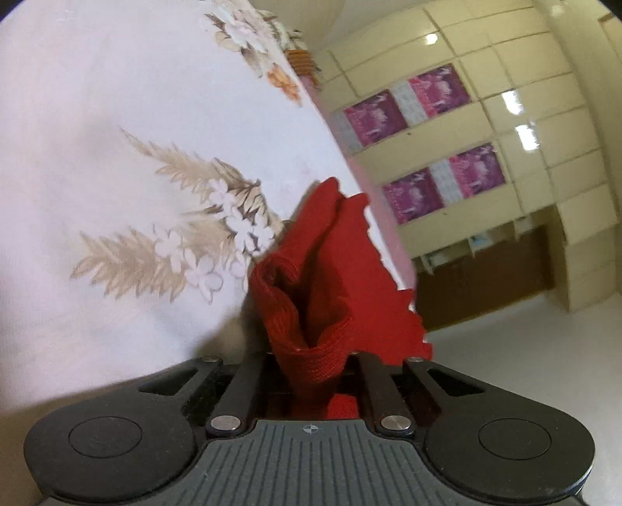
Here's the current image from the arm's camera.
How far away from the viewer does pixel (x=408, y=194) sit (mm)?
Approximately 2360 mm.
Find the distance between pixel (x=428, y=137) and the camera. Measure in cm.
Approximately 208.7 cm.
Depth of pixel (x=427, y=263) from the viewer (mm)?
Approximately 2844 mm.
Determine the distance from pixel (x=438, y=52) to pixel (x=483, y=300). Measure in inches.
Approximately 104.7 in.
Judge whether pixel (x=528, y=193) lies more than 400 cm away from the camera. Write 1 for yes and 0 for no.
0
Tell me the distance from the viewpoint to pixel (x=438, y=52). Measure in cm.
Approximately 171.1 cm.
